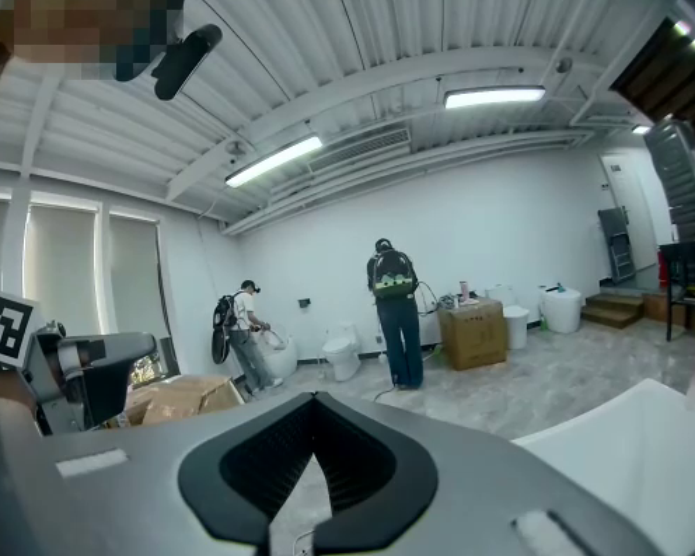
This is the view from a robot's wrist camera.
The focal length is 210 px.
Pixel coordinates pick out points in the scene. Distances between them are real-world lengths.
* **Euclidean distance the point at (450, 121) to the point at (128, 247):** 4237 mm.
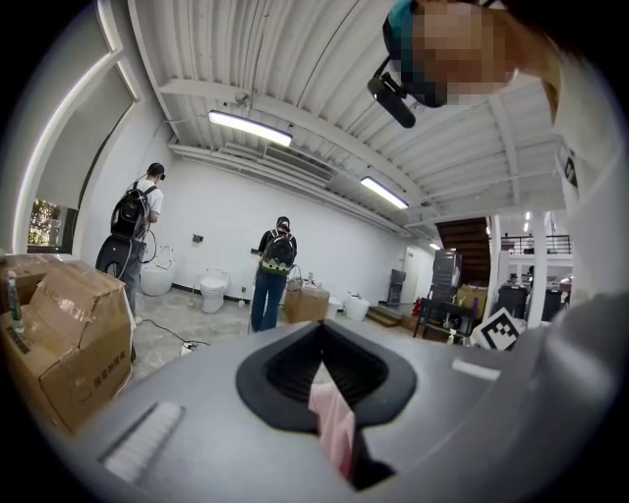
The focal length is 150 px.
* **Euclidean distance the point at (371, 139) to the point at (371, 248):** 2750 mm.
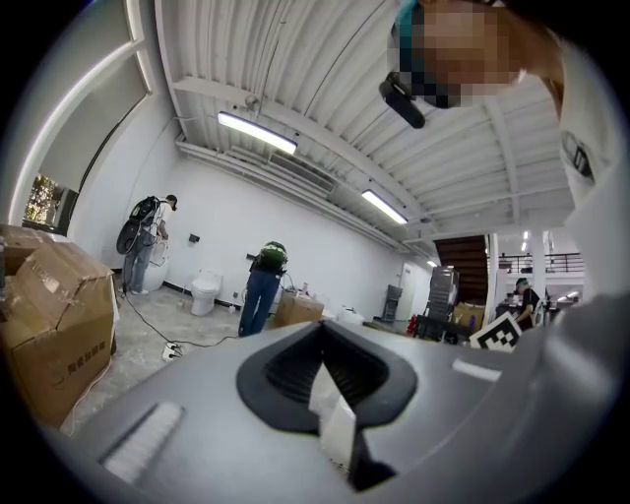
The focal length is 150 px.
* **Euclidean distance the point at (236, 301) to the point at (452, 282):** 4343 mm.
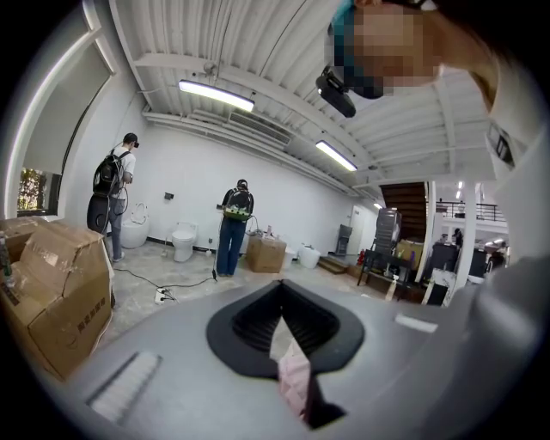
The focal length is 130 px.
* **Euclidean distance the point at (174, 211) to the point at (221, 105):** 2238 mm.
